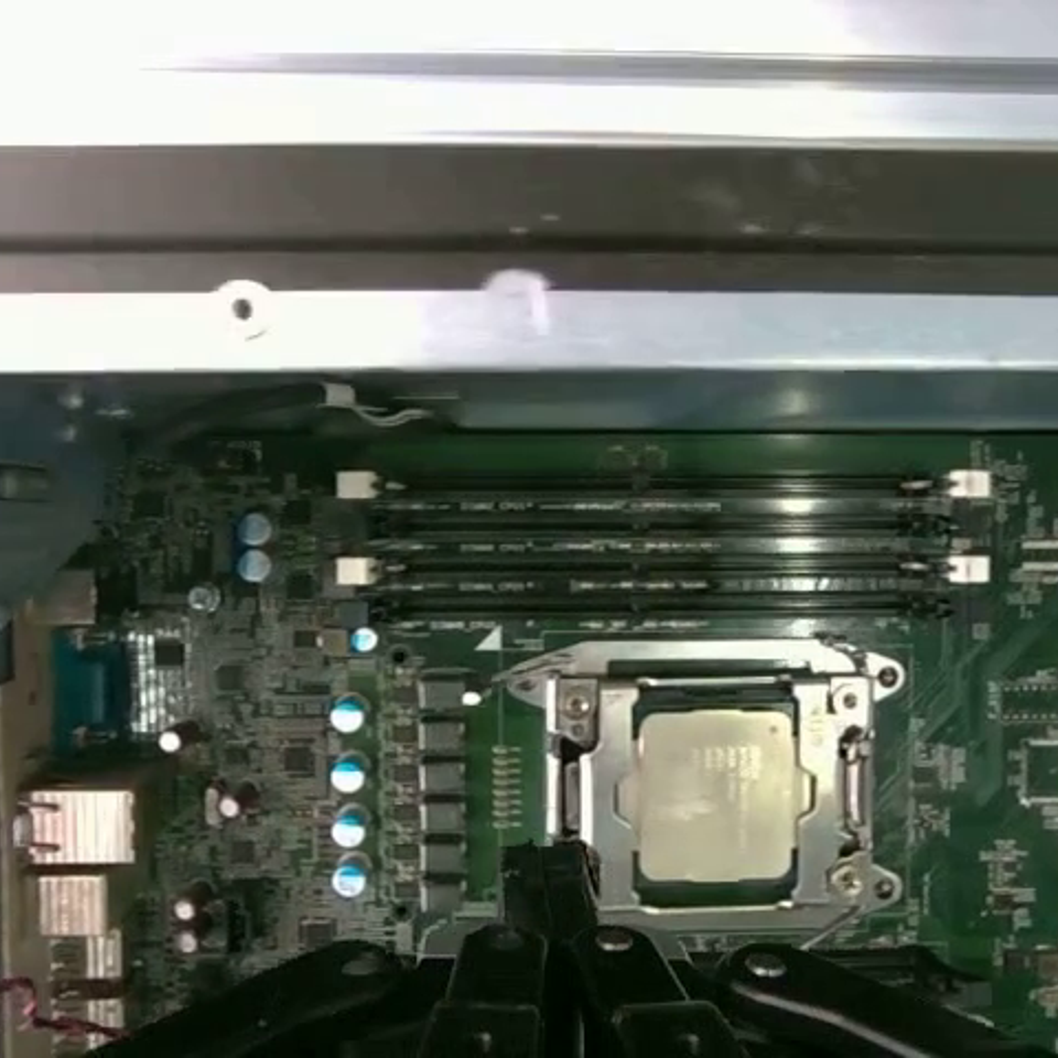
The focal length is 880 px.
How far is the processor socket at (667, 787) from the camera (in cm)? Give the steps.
True size ≈ 8.3 cm
Edges: (547, 787), (871, 787)
Size in pixels = 871 - 547 = 324 px
Depth = focal length * true size / size in pixels = 880 * 8.3 / 324 = 22.5 cm
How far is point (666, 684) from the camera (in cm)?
21.9
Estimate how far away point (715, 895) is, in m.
0.222
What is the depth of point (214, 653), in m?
0.222
